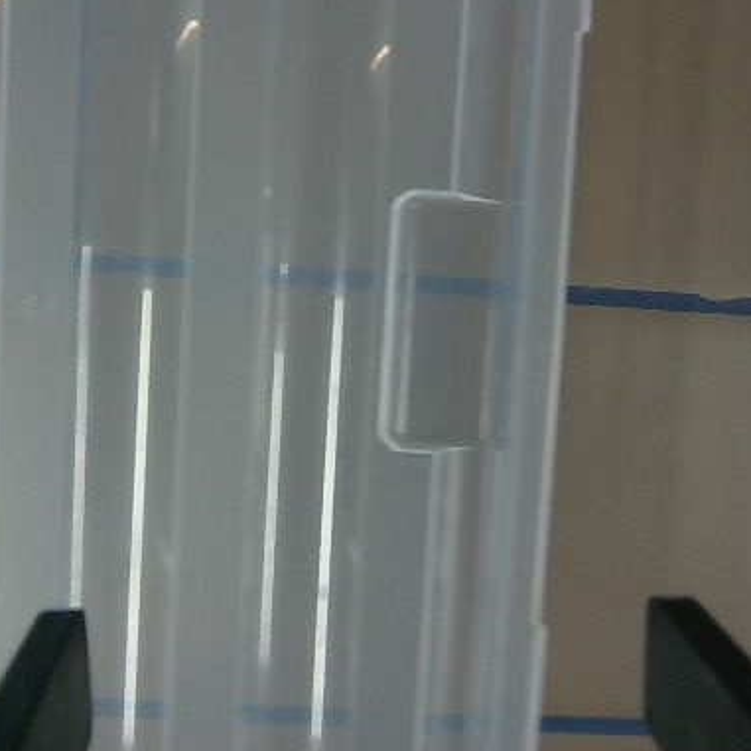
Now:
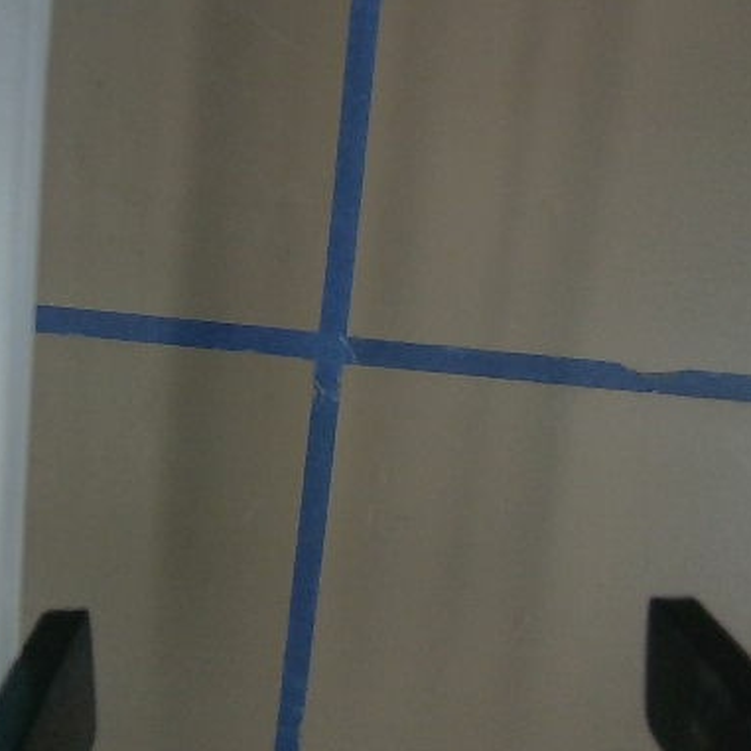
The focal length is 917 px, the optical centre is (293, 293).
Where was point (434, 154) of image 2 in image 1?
[576, 161]
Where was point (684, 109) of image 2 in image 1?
[730, 129]
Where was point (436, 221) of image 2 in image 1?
[578, 204]
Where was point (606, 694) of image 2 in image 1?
[703, 526]
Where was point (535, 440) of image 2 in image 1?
[647, 348]
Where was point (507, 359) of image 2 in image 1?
[627, 294]
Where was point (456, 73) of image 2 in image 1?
[587, 110]
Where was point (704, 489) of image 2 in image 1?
out of view
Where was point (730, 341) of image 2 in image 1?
out of view
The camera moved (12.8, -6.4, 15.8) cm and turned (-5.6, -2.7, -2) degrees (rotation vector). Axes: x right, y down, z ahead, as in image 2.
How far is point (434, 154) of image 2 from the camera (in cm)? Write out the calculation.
Match in image 1: (576, 161)
Lens distortion: small
Corrected for the turn = (576, 161) rotated by (5.6, 2.7, 2) degrees = (636, 76)
Shift in x = 636 - 434 = 202 px
Pixels from centre = 636 - 293 = 343 px
Depth = (focal length × move right - pixels from centre × move ahead) / shift = (917 × 12.8 - 343 × 15.8) / 202 = (11737.6 - 5419.4) / 202 = 6318.2 / 202 = 31.3 cm
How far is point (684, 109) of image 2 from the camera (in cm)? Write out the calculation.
Match in image 1: (730, 129)
Lens distortion: small
Corrected for the turn = (730, 129) rotated by (5.6, 2.7, 2) degrees = (802, 46)
Shift in x = 802 - 684 = 118 px
Pixels from centre = 802 - 293 = 509 px
Depth = (focal length × move right - pixels from centre × move ahead) / shift = (917 × 12.8 - 509 × 15.8) / 118 = (11737.6 - 8042.2) / 118 = 3695.4 / 118 = 31.3 cm
